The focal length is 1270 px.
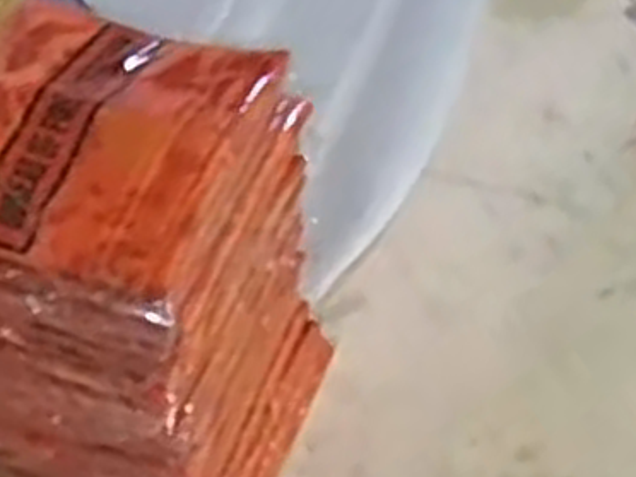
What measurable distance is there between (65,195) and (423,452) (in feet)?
0.844

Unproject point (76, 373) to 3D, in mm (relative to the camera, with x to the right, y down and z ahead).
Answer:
(-96, 54, 521)

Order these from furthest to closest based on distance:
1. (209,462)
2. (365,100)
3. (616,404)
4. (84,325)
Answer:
(365,100), (616,404), (209,462), (84,325)

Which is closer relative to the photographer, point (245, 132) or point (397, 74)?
point (245, 132)

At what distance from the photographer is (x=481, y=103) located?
818 mm

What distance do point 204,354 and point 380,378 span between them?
0.589ft

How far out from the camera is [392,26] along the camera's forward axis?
843 mm

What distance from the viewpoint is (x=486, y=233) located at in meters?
0.737

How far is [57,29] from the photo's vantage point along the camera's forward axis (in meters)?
0.539

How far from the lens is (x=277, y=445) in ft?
2.138

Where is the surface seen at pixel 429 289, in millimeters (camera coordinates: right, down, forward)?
(63, 29, 718)

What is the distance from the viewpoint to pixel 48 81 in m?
0.518

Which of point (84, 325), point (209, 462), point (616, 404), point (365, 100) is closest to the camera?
point (84, 325)

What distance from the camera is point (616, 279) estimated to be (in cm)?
71.4

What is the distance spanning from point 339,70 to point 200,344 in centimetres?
33.6

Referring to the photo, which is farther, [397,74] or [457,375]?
[397,74]

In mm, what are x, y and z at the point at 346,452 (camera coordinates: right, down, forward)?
(15, 110, 664)

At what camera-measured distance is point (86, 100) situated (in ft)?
1.667

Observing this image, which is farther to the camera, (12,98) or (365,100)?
(365,100)

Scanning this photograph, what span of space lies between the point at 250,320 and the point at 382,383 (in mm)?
130

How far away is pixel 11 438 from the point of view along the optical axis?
60.3 cm

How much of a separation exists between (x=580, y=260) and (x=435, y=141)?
0.432 ft

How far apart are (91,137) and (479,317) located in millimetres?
283
